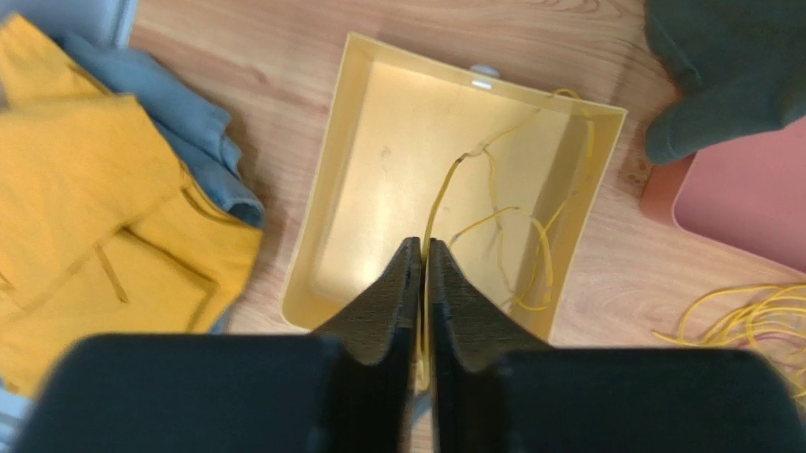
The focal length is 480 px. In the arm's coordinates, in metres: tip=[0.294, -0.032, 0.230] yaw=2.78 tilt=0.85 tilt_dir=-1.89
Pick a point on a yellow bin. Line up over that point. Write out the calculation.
Yellow bin: pixel (421, 109)
Where the gripper would land: (439, 210)
Error right in the image: about -0.014 m
Error up in the image: about 0.078 m
Image right, in the arm's axes = (cos(yaw), sin(yaw)) = (cos(2.78), sin(2.78)) = (-0.935, 0.354)
Image up, in the arm's axes = (-sin(yaw), cos(yaw)) = (-0.354, -0.935)
Move = error right * image right + error up * image up = -0.014 * (-0.935, 0.354) + 0.078 * (-0.354, -0.935) = (-0.015, -0.078) m
New position = tip + move = (0.294, -0.032) + (-0.015, -0.078) = (0.279, -0.110) m
Length of the move = sqrt((-0.015)^2 + (-0.078)^2) = 0.079 m
Lined up before the move (within 0.02 m)? 0.079 >= 0.02, so no
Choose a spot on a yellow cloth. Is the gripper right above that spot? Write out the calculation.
Yellow cloth: pixel (104, 249)
Where the gripper would land: (439, 210)
Error right in the image: about -0.223 m
Error up in the image: about -0.024 m
Image right, in the arm's axes = (cos(yaw), sin(yaw)) = (cos(2.78), sin(2.78)) = (-0.935, 0.354)
Image up, in the arm's axes = (-sin(yaw), cos(yaw)) = (-0.354, -0.935)
Move = error right * image right + error up * image up = -0.223 * (-0.935, 0.354) + (-0.024) * (-0.354, -0.935) = (0.217, -0.057) m
New position = tip + move = (0.294, -0.032) + (0.217, -0.057) = (0.511, -0.089) m
Length of the move = sqrt(0.217^2 + (-0.057)^2) = 0.224 m
Lined up (within 0.02 m)? 0.224 >= 0.02, so no
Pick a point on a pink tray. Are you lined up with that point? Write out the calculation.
Pink tray: pixel (781, 193)
Where the gripper would land: (439, 210)
Error right in the image: about 0.256 m
Error up in the image: about 0.016 m
Image right, in the arm's axes = (cos(yaw), sin(yaw)) = (cos(2.78), sin(2.78)) = (-0.935, 0.354)
Image up, in the arm's axes = (-sin(yaw), cos(yaw)) = (-0.354, -0.935)
Move = error right * image right + error up * image up = 0.256 * (-0.935, 0.354) + 0.016 * (-0.354, -0.935) = (-0.245, 0.076) m
New position = tip + move = (0.294, -0.032) + (-0.245, 0.076) = (0.049, 0.044) m
Length of the move = sqrt((-0.245)^2 + 0.076^2) = 0.257 m
Lined up (within 0.02 m)? 0.257 >= 0.02, so no
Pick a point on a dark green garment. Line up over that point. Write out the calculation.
Dark green garment: pixel (768, 16)
Where the gripper would land: (439, 210)
Error right in the image: about 0.172 m
Error up in the image: about 0.109 m
Image right, in the arm's axes = (cos(yaw), sin(yaw)) = (cos(2.78), sin(2.78)) = (-0.935, 0.354)
Image up, in the arm's axes = (-sin(yaw), cos(yaw)) = (-0.354, -0.935)
Move = error right * image right + error up * image up = 0.172 * (-0.935, 0.354) + 0.109 * (-0.354, -0.935) = (-0.199, -0.041) m
New position = tip + move = (0.294, -0.032) + (-0.199, -0.041) = (0.095, -0.073) m
Length of the move = sqrt((-0.199)^2 + (-0.041)^2) = 0.203 m
Lined up before the move (within 0.02 m)? 0.203 >= 0.02, so no
